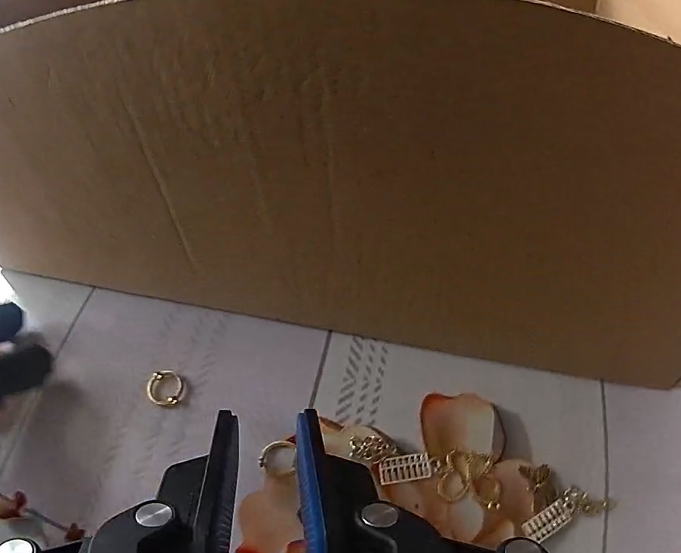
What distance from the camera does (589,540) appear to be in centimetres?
12.5

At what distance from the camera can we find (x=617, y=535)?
0.408 ft

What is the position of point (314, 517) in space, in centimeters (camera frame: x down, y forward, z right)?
(4.6, 8.1, -0.4)

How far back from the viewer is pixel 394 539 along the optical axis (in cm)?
7.4

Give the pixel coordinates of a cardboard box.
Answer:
(373, 179)

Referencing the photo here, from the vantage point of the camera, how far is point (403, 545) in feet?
0.236

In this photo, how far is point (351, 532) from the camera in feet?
0.258

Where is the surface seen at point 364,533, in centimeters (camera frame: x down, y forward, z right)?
(4.7, 7.7, 0.6)

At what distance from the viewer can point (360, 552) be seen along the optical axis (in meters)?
0.074

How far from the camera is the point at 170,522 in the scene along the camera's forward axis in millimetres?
76

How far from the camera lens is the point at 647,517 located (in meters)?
0.126
